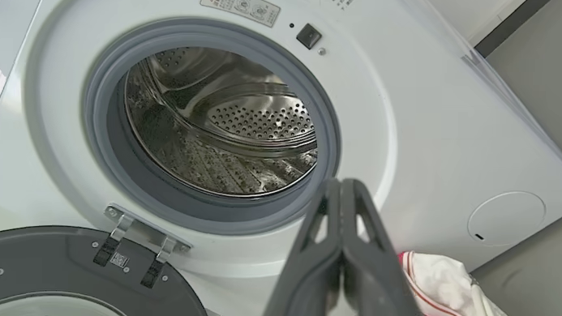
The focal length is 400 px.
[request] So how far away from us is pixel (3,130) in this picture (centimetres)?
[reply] It's 56.3 cm away.
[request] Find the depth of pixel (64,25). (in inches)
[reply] About 18.9 in from the camera.
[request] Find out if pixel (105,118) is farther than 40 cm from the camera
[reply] Yep
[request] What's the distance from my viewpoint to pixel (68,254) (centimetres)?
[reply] It's roughly 59.3 cm from the lens.
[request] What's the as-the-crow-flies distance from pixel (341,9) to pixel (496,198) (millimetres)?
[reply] It's about 345 mm.
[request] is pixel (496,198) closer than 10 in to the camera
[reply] Nope
